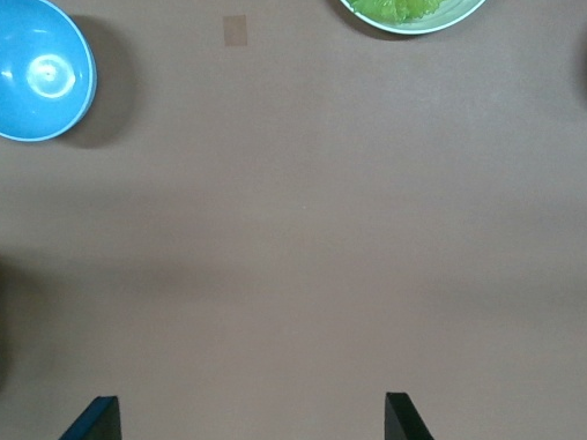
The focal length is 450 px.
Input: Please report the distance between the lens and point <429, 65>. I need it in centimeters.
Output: about 48.5cm
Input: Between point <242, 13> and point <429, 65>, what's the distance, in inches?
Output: about 8.1in
